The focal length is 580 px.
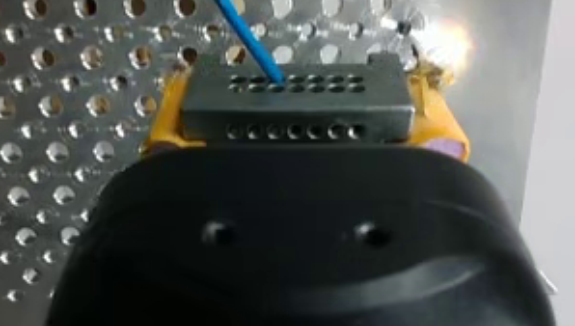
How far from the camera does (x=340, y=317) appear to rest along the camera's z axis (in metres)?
0.068

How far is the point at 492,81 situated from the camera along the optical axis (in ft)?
0.853

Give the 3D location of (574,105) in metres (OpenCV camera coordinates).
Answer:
(0.134, -0.027, 0.277)

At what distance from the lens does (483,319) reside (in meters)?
0.074

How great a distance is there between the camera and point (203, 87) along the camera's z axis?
0.124 m

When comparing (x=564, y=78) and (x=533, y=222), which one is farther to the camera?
(x=533, y=222)

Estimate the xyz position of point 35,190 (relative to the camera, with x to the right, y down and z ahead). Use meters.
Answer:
(-0.114, 0.012, 0.260)

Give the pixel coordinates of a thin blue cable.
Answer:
[240, 20]

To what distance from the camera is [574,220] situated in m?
0.298

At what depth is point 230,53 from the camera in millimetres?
249

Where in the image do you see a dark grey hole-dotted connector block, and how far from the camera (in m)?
(292,107), 0.117 m

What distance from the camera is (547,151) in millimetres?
285

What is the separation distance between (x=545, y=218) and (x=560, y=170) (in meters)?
0.026

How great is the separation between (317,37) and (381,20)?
2.8cm

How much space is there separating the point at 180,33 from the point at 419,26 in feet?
0.332

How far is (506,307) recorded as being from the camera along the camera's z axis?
7.6 cm

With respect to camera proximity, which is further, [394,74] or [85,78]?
[85,78]

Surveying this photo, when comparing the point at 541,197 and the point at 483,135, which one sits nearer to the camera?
the point at 483,135

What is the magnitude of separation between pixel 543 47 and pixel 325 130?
17.9cm
